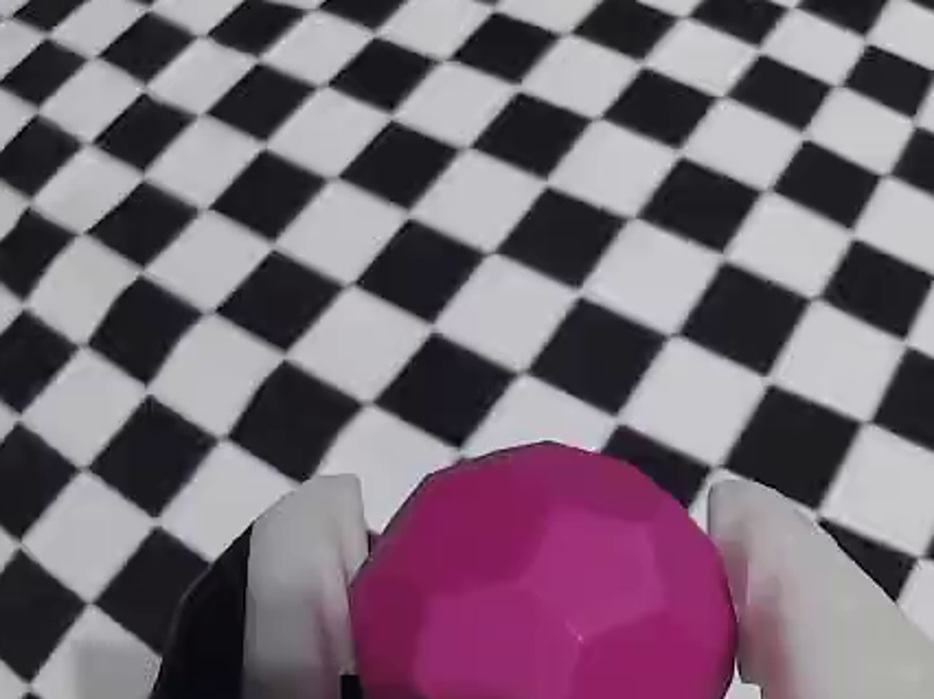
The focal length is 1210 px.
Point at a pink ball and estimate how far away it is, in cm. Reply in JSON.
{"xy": [544, 629], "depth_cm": 9.5}
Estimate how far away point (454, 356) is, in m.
0.22
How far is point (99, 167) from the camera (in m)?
0.25
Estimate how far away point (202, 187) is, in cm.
24.6
